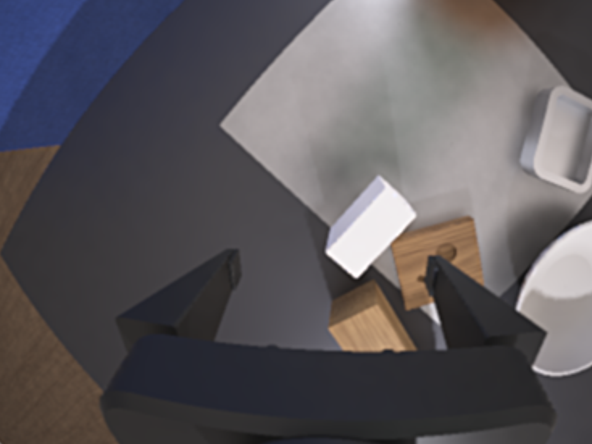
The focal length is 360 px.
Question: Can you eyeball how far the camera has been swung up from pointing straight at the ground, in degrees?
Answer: 17°

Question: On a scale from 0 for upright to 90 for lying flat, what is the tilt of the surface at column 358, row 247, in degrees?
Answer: 90°

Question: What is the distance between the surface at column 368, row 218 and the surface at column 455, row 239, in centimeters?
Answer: 9.8 cm

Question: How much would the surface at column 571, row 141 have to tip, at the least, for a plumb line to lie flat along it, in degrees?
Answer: 90°

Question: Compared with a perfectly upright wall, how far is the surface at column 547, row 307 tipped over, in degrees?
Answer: 88°

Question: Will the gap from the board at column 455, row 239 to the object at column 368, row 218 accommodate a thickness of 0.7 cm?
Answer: Yes

